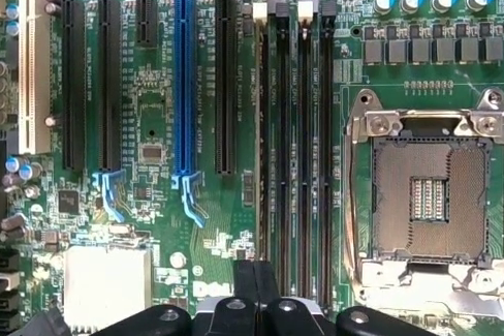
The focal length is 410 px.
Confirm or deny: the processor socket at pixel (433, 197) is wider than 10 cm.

No.

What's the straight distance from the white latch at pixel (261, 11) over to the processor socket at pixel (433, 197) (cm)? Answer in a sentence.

Measured in 3D, the distance from the white latch at pixel (261, 11) to the processor socket at pixel (433, 197) is 11.8 cm.

